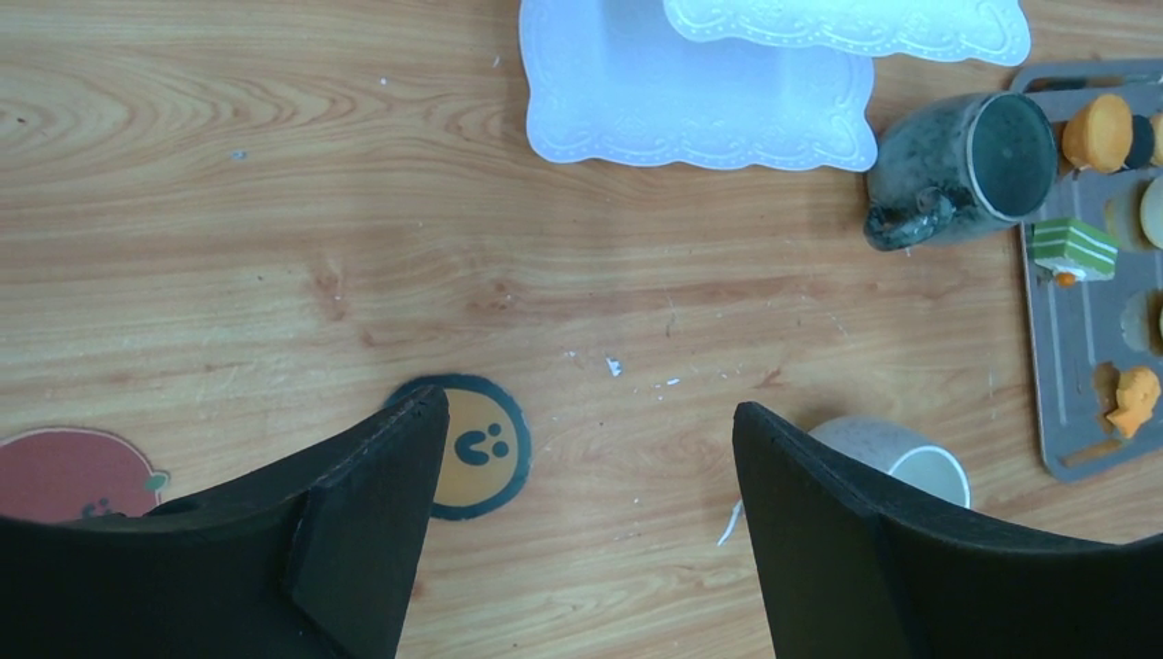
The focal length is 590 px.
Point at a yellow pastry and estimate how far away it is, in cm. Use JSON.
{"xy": [1100, 129], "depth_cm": 47.7}
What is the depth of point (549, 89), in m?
0.331
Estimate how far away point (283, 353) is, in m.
0.306
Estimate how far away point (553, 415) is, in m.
0.356
